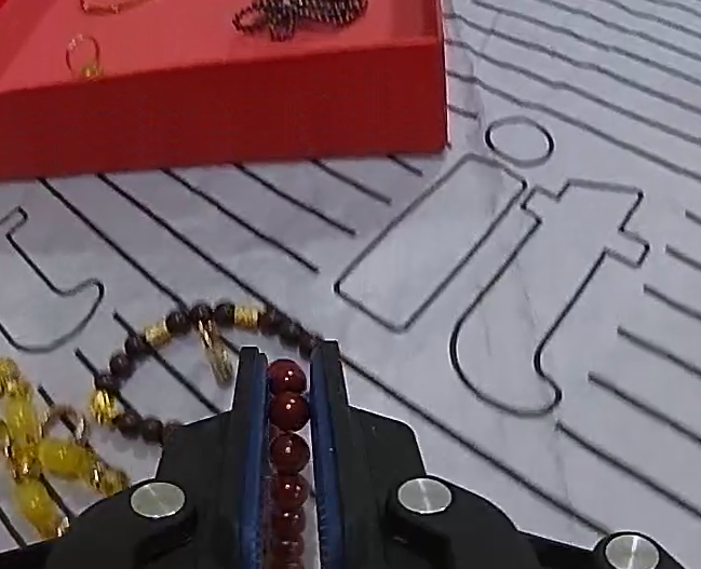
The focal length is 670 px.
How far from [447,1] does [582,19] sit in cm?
6.8

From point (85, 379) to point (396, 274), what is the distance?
0.353 ft

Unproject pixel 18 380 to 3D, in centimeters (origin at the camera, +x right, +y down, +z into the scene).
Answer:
(-11.1, 3.5, 20.6)

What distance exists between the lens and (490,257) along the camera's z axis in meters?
0.216

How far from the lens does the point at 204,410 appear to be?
19.8cm

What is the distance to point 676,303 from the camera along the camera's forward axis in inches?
7.67

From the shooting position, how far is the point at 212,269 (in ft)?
0.745

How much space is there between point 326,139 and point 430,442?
11.6 centimetres

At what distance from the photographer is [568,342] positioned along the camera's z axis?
194 millimetres

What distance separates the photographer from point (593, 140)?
24.0 centimetres

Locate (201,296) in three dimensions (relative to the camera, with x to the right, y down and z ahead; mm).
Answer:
(-50, 4, 221)

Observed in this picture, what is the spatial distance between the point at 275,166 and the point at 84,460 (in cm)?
12.9

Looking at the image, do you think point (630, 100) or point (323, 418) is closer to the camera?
point (323, 418)

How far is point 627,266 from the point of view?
206 millimetres

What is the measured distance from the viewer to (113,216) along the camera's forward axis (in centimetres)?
24.8

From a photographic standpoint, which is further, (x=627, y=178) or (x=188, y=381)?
(x=627, y=178)

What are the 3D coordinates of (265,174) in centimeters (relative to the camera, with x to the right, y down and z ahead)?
(-3.2, -4.1, 24.9)

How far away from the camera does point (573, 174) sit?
231 millimetres

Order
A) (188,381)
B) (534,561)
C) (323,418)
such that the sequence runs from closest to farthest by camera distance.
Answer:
(534,561)
(323,418)
(188,381)

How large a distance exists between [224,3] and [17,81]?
121 millimetres

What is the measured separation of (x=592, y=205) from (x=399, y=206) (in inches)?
2.69

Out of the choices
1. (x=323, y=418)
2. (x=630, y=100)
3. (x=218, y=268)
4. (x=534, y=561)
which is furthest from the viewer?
(x=630, y=100)

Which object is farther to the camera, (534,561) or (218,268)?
(218,268)
